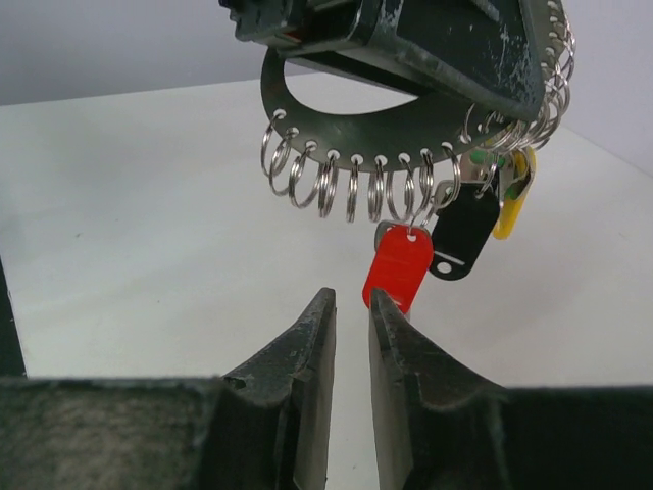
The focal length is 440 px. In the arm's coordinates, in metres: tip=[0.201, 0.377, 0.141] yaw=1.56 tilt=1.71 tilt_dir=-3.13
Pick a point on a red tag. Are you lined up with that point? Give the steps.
Red tag: pixel (405, 250)
Where the gripper would land, going straight down: (314, 462)
Gap right in the image ≈ 0.019 m
Gap up in the image ≈ 0.018 m
Image right, in the arm's axes = (cos(yaw), sin(yaw)) = (cos(1.56), sin(1.56)) = (0.011, 1.000)
Image up, in the arm's axes = (-sin(yaw), cos(yaw)) = (-1.000, 0.011)
Move = gap right · image right + gap up · image up = 0.019 · (0.011, 1.000) + 0.018 · (-1.000, 0.011) = (-0.018, 0.019) m
New position = tip + move = (0.201, 0.377) + (-0.018, 0.019) = (0.183, 0.396) m
Length of the move = √((-0.018)² + 0.019²) = 0.026 m
Lined up (within 0.02 m)? 0.026 ≥ 0.02, so no
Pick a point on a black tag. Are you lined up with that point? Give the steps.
Black tag: pixel (465, 224)
Where the gripper would land, going straight down: (314, 462)
Gap right in the image ≈ 0.046 m
Gap up in the image ≈ 0.038 m
Image right, in the arm's axes = (cos(yaw), sin(yaw)) = (cos(1.56), sin(1.56)) = (0.011, 1.000)
Image up, in the arm's axes = (-sin(yaw), cos(yaw)) = (-1.000, 0.011)
Move = gap right · image right + gap up · image up = 0.046 · (0.011, 1.000) + 0.038 · (-1.000, 0.011) = (-0.037, 0.046) m
New position = tip + move = (0.201, 0.377) + (-0.037, 0.046) = (0.164, 0.423) m
Length of the move = √((-0.037)² + 0.046²) = 0.059 m
Lined up (within 0.02 m)? 0.059 ≥ 0.02, so no
